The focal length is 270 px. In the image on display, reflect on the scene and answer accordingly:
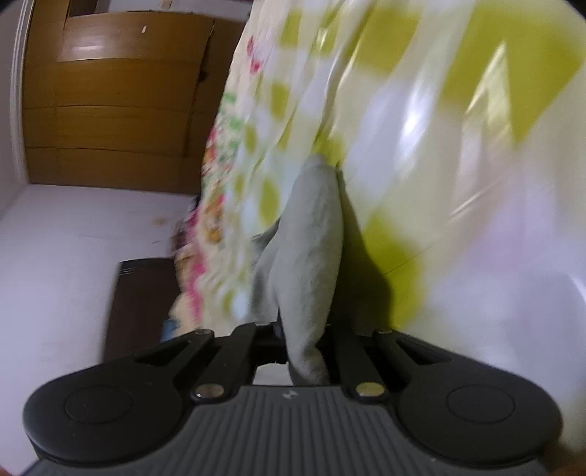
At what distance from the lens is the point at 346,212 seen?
0.164 m

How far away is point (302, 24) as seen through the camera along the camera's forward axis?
255 mm

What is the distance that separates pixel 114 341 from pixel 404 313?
162.9cm

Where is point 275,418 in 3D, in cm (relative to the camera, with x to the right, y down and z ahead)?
(-0.3, 3.4, 4.6)

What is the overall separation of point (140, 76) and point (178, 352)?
2.408 meters

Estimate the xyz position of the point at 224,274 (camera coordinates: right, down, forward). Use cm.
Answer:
(-15.5, 7.1, 64.3)

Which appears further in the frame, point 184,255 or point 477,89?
point 184,255

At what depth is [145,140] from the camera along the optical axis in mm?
2055

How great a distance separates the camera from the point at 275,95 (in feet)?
1.170

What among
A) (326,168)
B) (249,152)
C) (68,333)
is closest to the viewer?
(326,168)

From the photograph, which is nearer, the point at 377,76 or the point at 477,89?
the point at 477,89

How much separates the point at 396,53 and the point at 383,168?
2.96 inches

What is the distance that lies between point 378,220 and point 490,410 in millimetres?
109

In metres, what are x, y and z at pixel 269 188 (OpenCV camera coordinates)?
(-0.025, -0.072, 0.343)

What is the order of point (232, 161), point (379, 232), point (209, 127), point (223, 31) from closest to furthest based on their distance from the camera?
point (379, 232)
point (232, 161)
point (223, 31)
point (209, 127)

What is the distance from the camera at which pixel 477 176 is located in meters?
0.079

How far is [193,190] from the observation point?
254.1 centimetres

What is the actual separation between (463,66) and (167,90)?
2.355m

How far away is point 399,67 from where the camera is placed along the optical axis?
12.4 centimetres

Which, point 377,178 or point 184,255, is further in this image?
point 184,255

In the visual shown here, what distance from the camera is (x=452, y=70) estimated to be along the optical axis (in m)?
0.088

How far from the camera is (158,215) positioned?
2263 millimetres
